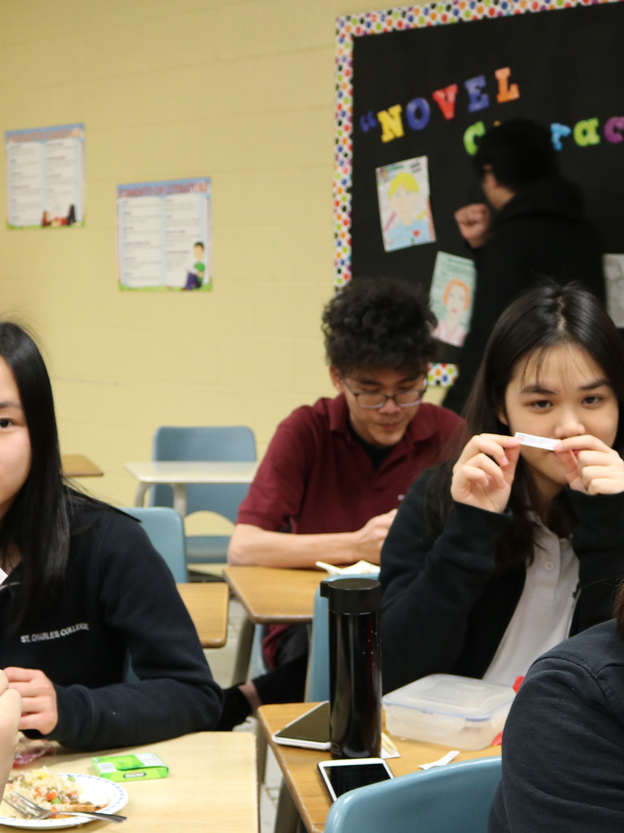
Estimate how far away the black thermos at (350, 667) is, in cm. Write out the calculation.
Edges: (350, 576), (352, 758)
Actual span across the view ≈ 26.4 cm
Apparent span = √((352 − 350)² + (758 − 576)²) = 182 px
Focal length ≈ 1260 px
Distance from the camera = focal length × actual span / apparent span = 1260 × 26.4 / 182 = 182.8 cm
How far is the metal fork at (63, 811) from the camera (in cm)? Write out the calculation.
Edges: (5, 801), (126, 818)
Actual span across the view ≈ 15.5 cm
Apparent span = √((126 − 5)² + (818 − 801)²) = 122 px
Distance from the camera = focal length × actual span / apparent span = 1260 × 15.5 / 122 = 160.1 cm
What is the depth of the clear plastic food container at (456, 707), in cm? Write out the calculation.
Edges: (383, 697), (505, 722)
Actual span across the view ≈ 19.0 cm
Apparent span = √((505 − 383)² + (722 − 697)²) = 125 px
Distance from the camera = focal length × actual span / apparent span = 1260 × 19.0 / 125 = 191.5 cm
